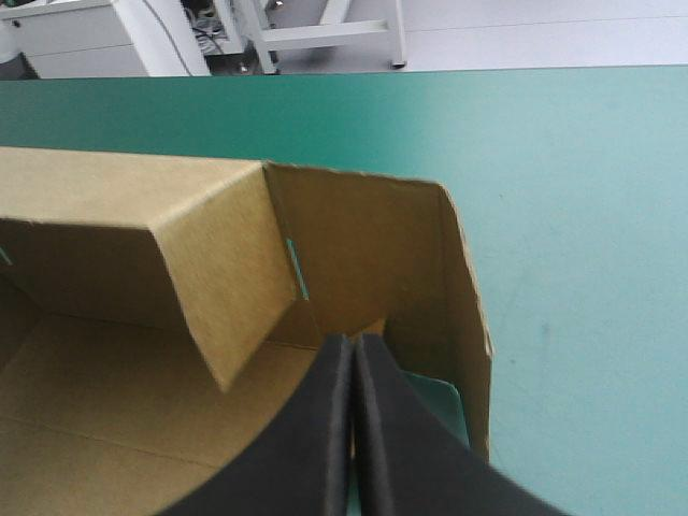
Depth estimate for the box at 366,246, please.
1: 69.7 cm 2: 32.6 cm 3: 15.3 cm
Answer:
2: 32.6 cm
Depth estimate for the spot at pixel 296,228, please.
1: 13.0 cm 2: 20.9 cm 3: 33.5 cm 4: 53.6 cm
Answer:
3: 33.5 cm
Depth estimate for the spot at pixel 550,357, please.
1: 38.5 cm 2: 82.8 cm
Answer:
1: 38.5 cm
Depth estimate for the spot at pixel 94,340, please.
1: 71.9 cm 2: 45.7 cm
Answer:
2: 45.7 cm
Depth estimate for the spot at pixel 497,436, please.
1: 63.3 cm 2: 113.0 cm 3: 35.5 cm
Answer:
3: 35.5 cm
